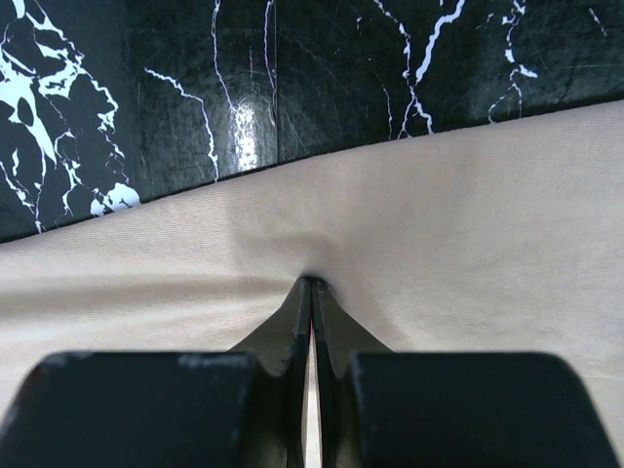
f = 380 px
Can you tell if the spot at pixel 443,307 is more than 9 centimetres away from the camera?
Yep.
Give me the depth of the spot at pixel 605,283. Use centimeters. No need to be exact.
About 13 centimetres from the camera.
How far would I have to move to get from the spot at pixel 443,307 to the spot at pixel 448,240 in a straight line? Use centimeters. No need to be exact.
Looks like 3 centimetres.
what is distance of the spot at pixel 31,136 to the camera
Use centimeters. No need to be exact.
14 centimetres, roughly.
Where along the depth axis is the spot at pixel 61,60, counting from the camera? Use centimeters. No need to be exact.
The camera is 13 centimetres from the spot at pixel 61,60.
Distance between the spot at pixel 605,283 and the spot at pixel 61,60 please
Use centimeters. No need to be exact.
Just about 20 centimetres.
